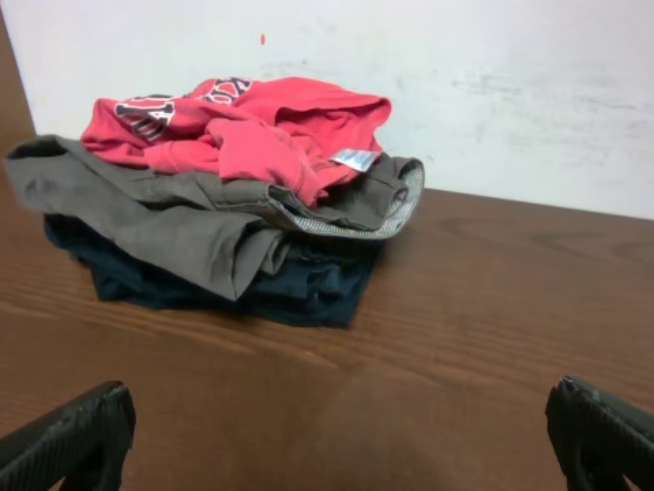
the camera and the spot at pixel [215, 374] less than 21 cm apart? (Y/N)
N.
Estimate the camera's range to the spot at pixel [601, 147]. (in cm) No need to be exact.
Depth: 54 cm.
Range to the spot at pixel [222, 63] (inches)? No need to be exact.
23 in from the camera.
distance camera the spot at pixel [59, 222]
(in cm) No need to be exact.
About 34 cm from the camera.
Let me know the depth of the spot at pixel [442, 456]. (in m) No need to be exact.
That's 0.27 m.
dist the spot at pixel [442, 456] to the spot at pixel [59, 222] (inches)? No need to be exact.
Roughly 13 in.
